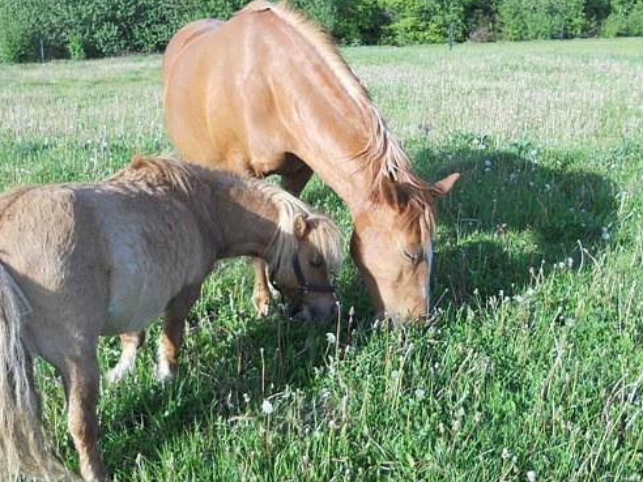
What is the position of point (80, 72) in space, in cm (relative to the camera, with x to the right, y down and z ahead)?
(-949, -663, 2477)

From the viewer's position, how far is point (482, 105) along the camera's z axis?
12.1 metres

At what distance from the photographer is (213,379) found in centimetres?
362

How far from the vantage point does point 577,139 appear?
9.35m

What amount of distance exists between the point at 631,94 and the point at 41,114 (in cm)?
1233

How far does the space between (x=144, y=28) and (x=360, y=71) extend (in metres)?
28.7

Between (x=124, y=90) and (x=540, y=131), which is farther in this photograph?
(x=124, y=90)

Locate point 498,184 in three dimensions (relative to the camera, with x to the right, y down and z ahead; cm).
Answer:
(192, -61, 695)

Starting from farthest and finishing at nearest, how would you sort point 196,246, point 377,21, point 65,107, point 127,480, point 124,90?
point 377,21 → point 124,90 → point 65,107 → point 196,246 → point 127,480

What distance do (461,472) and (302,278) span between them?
1600 mm

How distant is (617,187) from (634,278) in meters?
2.50

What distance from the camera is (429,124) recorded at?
10.5 m

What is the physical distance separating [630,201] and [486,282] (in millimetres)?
2351

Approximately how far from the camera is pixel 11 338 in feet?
7.82

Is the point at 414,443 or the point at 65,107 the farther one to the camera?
the point at 65,107

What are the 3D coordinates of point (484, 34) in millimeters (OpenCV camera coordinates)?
(15929, -20250, 62428)

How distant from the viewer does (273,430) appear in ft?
9.93

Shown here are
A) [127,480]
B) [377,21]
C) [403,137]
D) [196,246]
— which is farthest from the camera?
[377,21]

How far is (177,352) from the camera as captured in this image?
12.3 ft

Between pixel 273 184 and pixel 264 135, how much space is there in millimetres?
1028

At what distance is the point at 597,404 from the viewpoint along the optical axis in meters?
3.27

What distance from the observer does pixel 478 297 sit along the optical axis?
4.64 m

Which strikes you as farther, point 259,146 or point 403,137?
point 403,137
